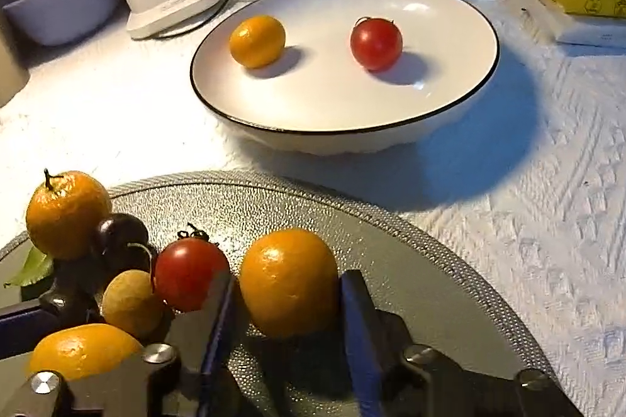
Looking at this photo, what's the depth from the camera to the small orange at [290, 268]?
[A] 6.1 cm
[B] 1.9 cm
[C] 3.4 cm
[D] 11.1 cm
D
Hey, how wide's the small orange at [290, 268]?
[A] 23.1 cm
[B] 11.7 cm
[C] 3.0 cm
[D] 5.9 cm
C
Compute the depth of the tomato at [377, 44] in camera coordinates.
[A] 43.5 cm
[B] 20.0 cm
B
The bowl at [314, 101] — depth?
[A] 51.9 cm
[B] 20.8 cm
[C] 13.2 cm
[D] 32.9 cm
B
